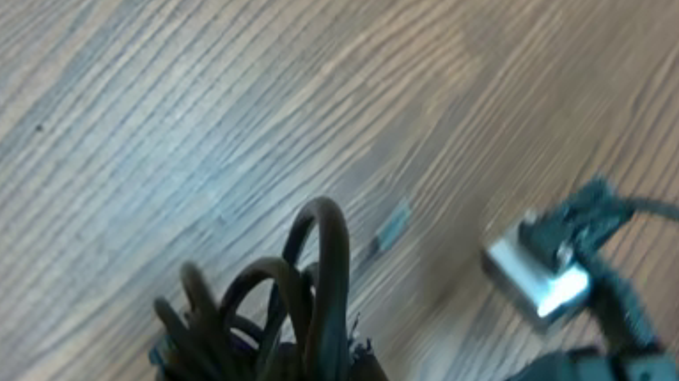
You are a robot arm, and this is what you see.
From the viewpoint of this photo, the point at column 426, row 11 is 371 mm away.
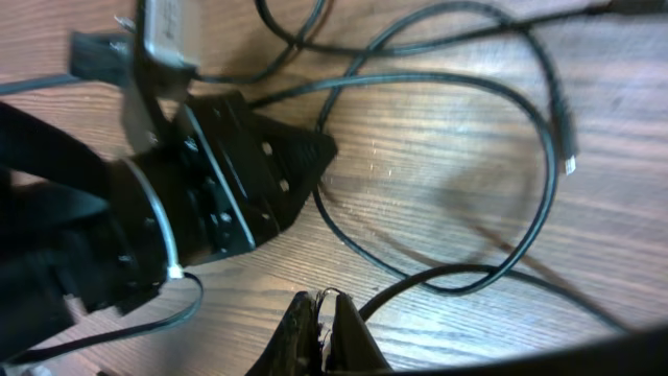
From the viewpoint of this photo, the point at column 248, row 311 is 295 mm away.
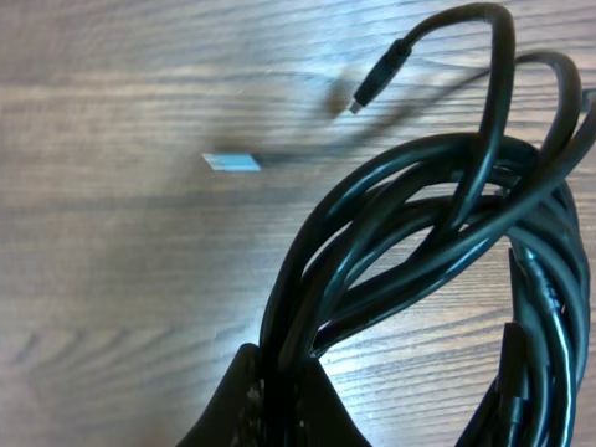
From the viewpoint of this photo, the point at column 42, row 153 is 237 mm away.
